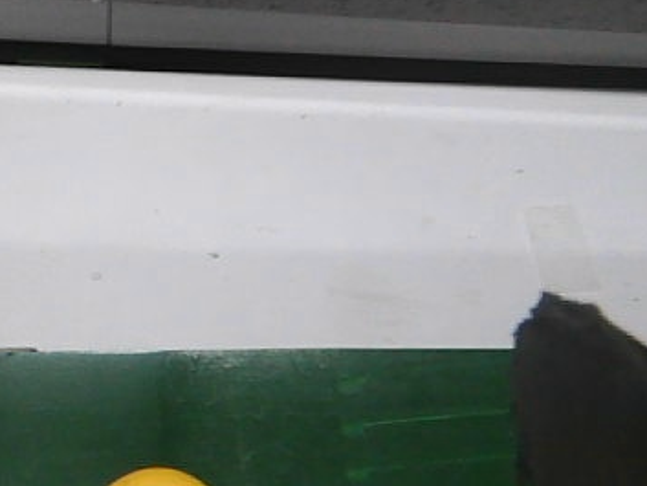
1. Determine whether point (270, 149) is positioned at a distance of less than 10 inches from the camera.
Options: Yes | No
No
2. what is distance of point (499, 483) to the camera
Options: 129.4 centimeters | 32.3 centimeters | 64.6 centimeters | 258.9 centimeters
32.3 centimeters
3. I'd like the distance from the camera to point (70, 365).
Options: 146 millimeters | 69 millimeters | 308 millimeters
308 millimeters
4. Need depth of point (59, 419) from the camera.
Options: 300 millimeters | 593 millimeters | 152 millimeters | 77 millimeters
300 millimeters
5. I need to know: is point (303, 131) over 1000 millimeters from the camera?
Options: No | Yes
No
